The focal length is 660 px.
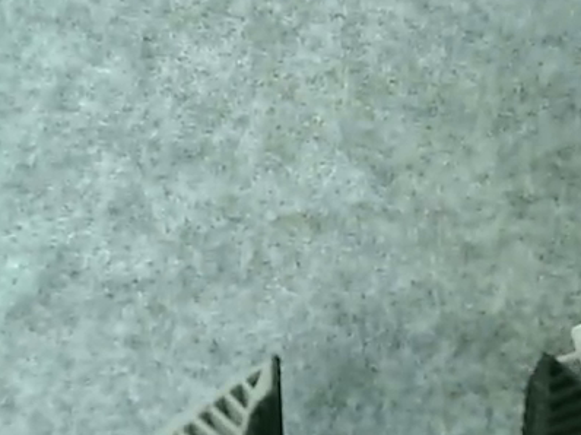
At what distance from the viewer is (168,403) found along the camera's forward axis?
0.504 ft

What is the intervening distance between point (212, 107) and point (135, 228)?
1.45 inches

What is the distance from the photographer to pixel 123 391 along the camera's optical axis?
0.155 metres

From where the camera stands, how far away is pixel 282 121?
173 millimetres

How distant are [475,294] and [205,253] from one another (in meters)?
0.067

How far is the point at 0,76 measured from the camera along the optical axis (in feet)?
0.586

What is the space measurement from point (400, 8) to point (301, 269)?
0.077 meters

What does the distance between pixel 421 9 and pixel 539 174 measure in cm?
5.5

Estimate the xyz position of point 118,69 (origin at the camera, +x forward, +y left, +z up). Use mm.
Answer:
(178, 44, 38)

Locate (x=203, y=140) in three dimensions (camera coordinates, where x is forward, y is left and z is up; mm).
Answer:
(172, 22, 19)

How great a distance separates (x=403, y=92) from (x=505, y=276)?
5.5 cm

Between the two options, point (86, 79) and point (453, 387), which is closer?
point (453, 387)

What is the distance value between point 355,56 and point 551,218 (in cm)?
6.6

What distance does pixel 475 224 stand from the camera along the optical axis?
0.163 meters

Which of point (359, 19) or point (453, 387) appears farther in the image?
point (359, 19)

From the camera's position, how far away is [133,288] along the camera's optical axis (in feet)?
0.530

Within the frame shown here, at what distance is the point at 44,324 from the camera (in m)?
0.160

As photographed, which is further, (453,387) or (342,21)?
(342,21)

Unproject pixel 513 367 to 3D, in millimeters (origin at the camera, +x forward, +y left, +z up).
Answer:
(153, -54, -36)

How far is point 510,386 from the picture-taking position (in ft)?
0.499

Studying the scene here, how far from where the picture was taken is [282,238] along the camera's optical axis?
164 millimetres
